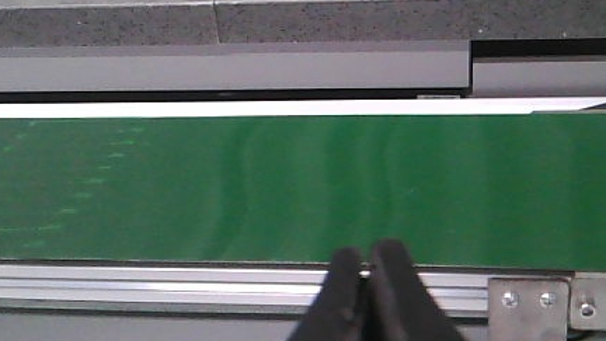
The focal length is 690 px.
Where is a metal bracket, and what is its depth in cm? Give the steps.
Location: (526, 308)
Endpoints: (490, 339), (566, 339)
Size in pixels = 566 - 490 = 76 px
True size ≈ 3.3 cm
Depth = focal length * true size / size in pixels = 690 * 3.3 / 76 = 30.0 cm
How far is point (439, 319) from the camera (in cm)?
8.7
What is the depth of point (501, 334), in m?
0.307
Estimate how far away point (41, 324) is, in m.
0.390
